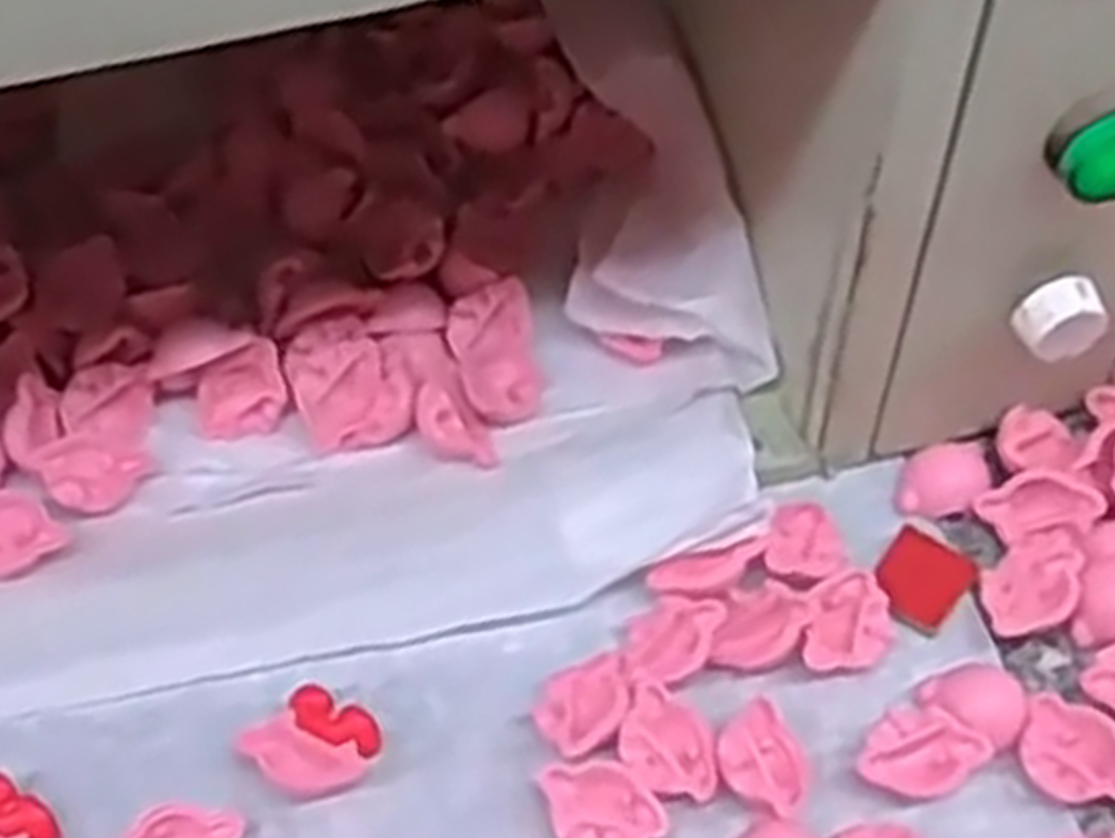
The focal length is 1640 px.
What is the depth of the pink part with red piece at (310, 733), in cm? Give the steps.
Edge pixels: (277, 788), (361, 703)
Real size: about 3.6 cm
Size in the image = sqrt((361 - 277)^2 + (788 - 703)^2) = 120 px
Distance from the camera = focal length * real size / size in the image = 1640 * 3.6 / 120 = 49.2 cm
